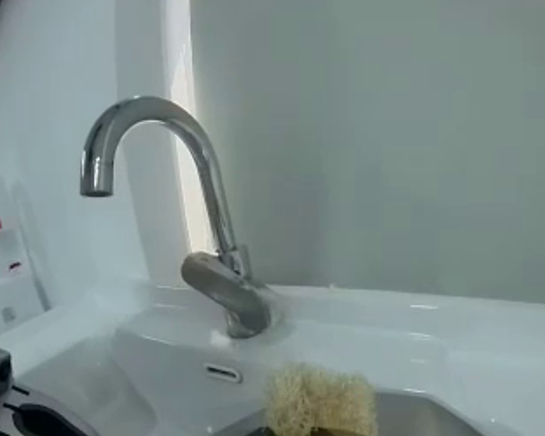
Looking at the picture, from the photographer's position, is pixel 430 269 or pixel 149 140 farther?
pixel 149 140

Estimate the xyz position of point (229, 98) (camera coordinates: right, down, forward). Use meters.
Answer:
(-0.085, -0.238, 0.531)

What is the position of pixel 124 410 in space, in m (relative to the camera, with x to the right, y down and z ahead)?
(-0.251, 0.293, 0.325)

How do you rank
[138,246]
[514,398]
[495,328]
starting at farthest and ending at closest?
[138,246] > [495,328] > [514,398]

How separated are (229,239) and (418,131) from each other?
31.3cm

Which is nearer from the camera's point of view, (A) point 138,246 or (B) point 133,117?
(B) point 133,117

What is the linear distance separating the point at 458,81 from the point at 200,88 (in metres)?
0.477

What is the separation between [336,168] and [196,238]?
328mm

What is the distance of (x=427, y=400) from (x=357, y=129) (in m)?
0.385

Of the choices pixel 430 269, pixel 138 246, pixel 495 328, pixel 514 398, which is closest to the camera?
pixel 514 398

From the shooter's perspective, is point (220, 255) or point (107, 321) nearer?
point (220, 255)

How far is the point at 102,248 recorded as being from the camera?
0.558m

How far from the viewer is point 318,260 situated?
18.56 inches

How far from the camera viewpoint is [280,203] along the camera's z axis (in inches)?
19.62

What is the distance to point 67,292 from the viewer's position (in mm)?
760

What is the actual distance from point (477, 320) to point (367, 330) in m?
0.119

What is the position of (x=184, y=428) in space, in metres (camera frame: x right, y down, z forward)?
(-0.132, 0.281, 0.283)

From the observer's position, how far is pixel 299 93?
45.7 centimetres

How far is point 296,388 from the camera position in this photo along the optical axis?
0.311 ft

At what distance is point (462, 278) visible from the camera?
0.345 m

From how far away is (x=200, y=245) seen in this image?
0.578 meters

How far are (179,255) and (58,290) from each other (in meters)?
0.670

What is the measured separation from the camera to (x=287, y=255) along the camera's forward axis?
1.650 feet
